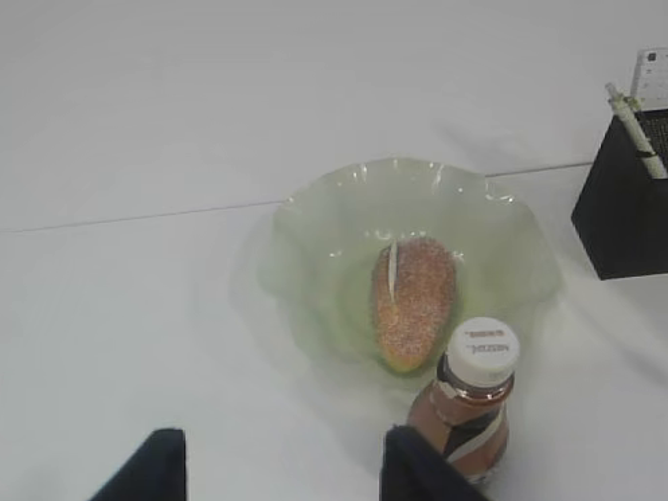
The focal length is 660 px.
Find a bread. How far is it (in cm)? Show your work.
Location: (411, 314)
Edge pixels: (413, 238), (413, 370)
Size in pixels = 370 - 238 = 132 px
Actual size ≈ 10.1 cm
Depth = focal length · actual size / size in pixels = 660 · 10.1 / 132 = 50.5 cm
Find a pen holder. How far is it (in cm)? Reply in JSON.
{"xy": [636, 220], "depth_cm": 48.2}
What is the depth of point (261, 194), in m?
0.622
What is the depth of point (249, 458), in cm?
46.2
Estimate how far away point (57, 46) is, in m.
0.804
